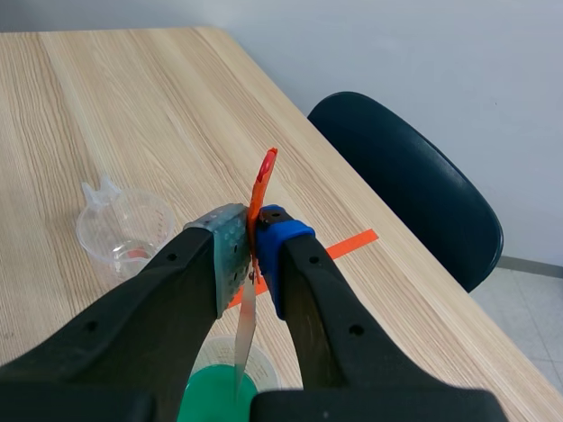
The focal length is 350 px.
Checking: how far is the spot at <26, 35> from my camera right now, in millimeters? 665 mm
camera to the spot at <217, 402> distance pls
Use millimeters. 330 mm
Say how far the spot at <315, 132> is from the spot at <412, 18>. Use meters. 0.402 m
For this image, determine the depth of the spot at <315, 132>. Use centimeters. 67.2 cm
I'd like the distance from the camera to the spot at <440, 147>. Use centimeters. 106.6 cm
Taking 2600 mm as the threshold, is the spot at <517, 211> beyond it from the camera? no
